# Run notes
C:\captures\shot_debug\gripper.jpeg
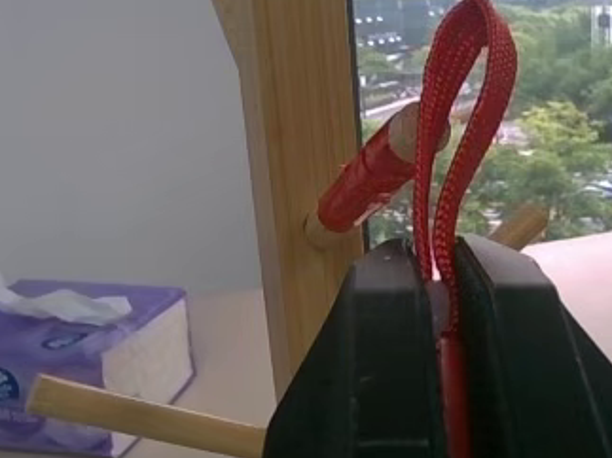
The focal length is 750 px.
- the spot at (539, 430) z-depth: 62 mm
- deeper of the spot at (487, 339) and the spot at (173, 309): The spot at (173, 309)
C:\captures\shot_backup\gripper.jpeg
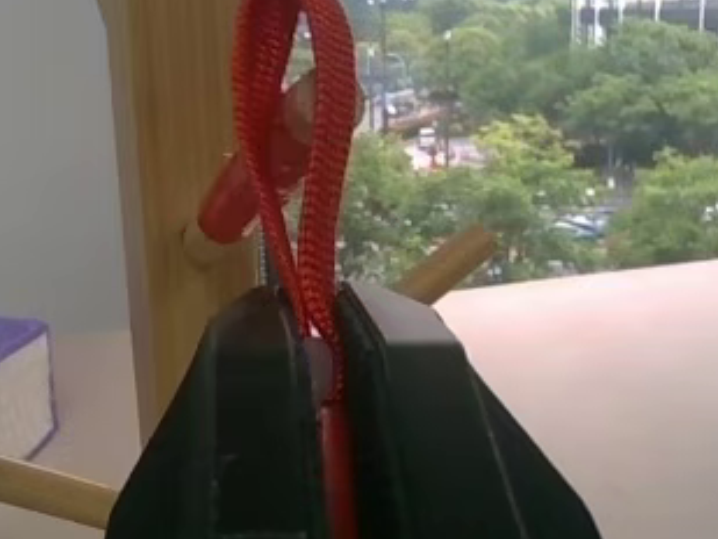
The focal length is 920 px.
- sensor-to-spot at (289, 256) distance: 92 mm
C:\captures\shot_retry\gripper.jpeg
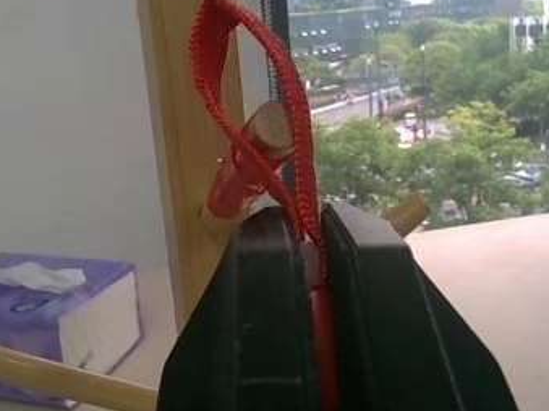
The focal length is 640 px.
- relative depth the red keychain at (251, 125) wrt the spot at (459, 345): 42 mm
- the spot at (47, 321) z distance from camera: 369 mm
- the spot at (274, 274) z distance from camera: 75 mm
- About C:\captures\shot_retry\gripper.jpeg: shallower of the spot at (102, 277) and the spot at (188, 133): The spot at (188, 133)
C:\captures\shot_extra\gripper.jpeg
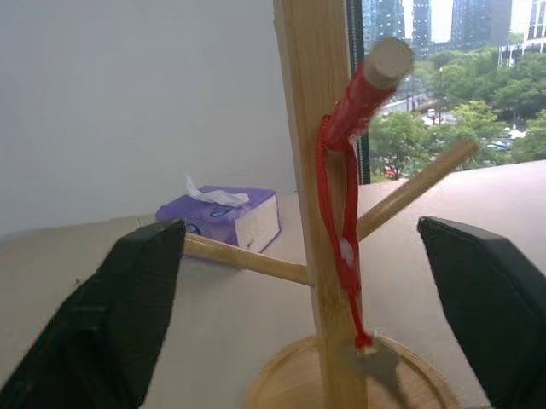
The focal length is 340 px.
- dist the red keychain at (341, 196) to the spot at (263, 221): 279 mm
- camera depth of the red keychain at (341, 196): 131 mm
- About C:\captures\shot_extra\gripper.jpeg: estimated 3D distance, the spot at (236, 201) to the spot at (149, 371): 319 mm
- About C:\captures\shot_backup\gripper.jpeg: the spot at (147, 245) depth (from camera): 161 mm
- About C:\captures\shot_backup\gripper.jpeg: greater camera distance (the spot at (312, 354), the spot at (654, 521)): The spot at (654, 521)
